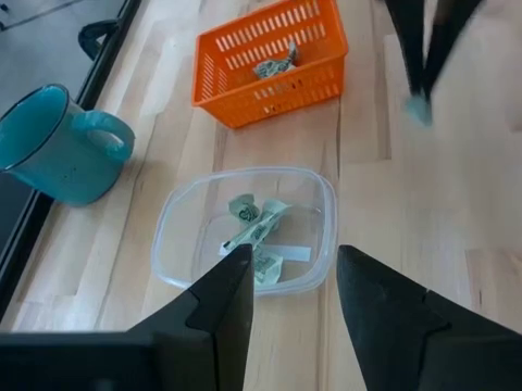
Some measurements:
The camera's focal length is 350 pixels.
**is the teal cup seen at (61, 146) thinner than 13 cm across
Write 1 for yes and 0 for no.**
1

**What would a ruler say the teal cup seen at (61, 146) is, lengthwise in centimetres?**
13.7 cm

